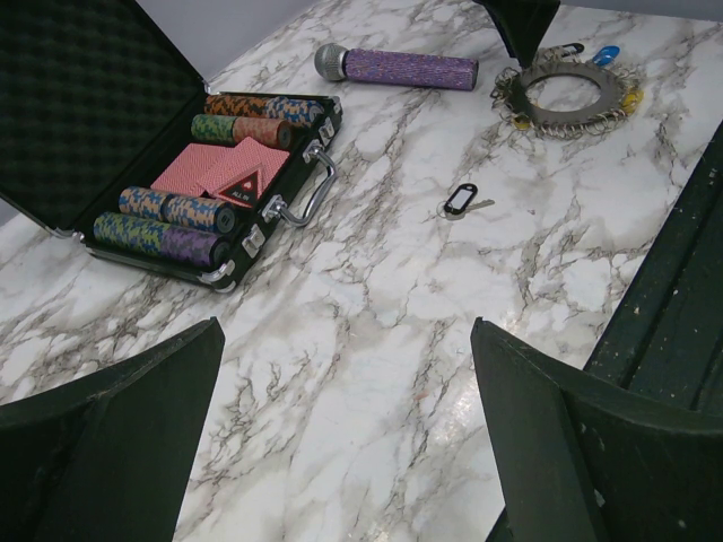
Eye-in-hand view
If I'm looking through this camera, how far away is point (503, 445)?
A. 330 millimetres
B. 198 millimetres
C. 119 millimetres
C.
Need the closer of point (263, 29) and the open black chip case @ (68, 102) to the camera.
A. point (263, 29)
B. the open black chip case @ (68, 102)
B.
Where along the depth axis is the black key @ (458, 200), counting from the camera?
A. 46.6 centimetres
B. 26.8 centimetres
A.
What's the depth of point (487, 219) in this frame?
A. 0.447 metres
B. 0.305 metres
A.
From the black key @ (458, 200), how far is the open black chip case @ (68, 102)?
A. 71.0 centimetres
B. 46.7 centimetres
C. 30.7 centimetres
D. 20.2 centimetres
B.
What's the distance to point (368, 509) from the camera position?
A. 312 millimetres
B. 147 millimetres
A.
